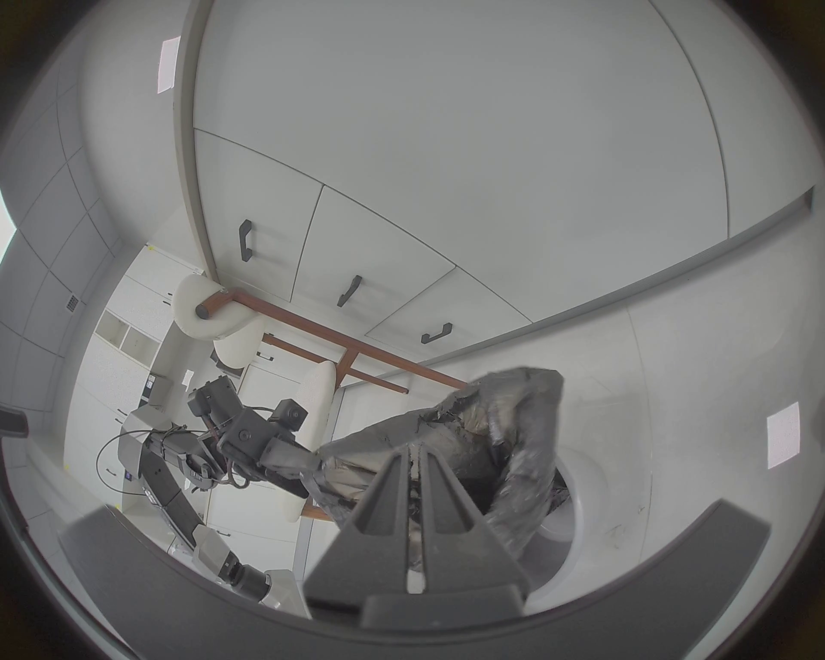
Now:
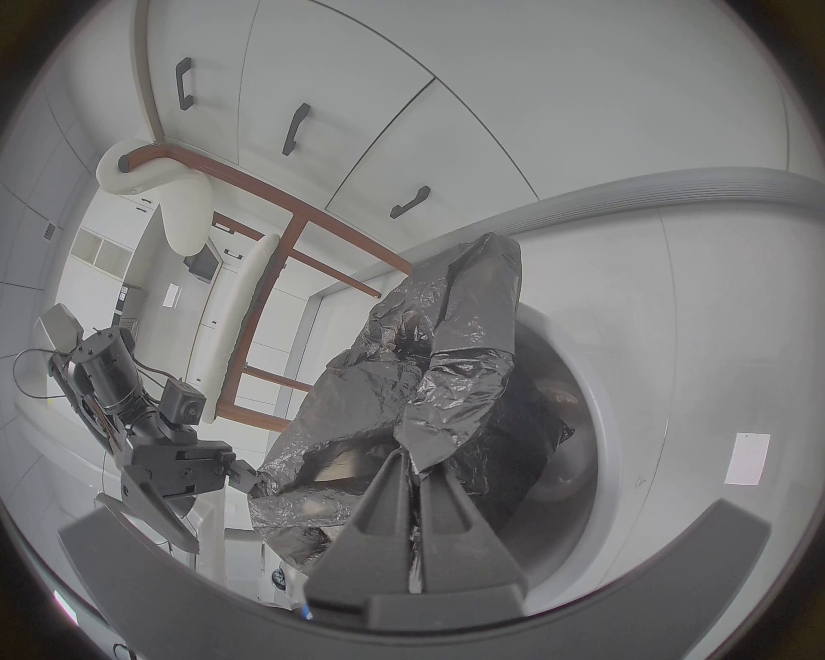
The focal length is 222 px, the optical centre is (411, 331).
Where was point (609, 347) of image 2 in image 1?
[599, 421]
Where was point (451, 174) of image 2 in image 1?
[467, 316]
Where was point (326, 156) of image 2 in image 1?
[371, 306]
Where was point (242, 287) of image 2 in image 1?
[320, 415]
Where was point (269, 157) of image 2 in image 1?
[321, 302]
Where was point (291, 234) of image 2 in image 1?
[345, 363]
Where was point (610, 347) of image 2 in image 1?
[600, 421]
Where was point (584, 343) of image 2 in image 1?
[581, 421]
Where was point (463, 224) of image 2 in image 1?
[478, 342]
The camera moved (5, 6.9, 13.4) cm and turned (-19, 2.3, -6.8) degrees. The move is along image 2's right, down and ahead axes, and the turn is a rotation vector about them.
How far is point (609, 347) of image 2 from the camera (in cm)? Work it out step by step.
In image 1: (599, 421)
Lens distortion: too large to triangulate
Depth by eye ≈ 23.8 cm
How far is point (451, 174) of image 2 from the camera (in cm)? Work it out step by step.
In image 1: (467, 316)
Lens distortion: too large to triangulate
Depth by eye ≈ 28.0 cm
